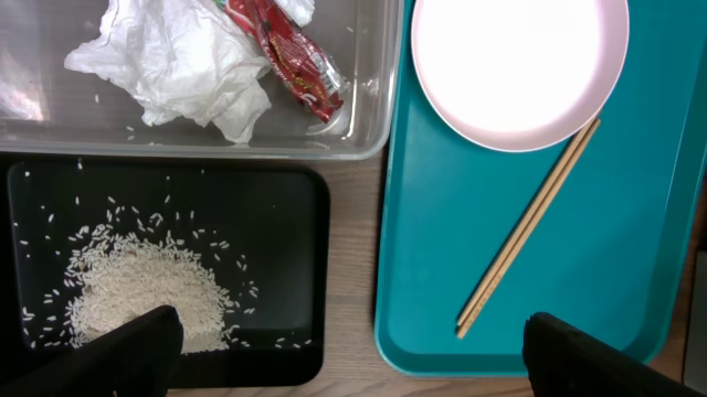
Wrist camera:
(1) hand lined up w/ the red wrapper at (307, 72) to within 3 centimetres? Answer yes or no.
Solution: no
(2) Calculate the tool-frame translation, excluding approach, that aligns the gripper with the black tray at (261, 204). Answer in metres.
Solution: 0.081 metres to the left, 0.068 metres down
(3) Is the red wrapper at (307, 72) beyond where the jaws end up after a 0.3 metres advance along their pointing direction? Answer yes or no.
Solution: no
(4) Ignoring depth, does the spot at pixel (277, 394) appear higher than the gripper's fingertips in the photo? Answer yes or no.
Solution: no
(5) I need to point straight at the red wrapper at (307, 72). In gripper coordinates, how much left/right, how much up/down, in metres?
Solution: 0.035 metres to the left, 0.040 metres up
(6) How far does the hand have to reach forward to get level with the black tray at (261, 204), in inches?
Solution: 8.1 inches
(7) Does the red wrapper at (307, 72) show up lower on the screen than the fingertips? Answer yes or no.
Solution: no
